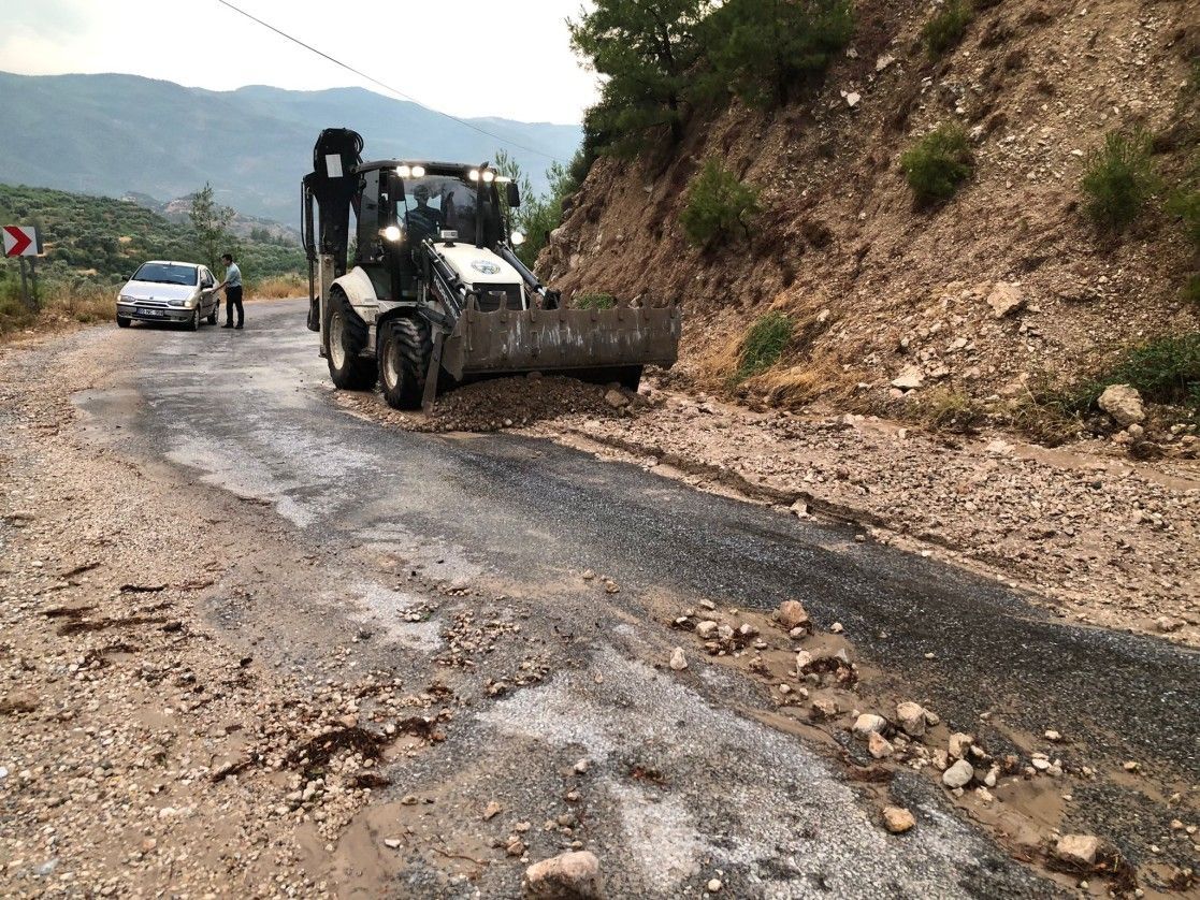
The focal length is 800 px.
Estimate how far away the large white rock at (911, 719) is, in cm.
334.4
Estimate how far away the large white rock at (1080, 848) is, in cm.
264.3
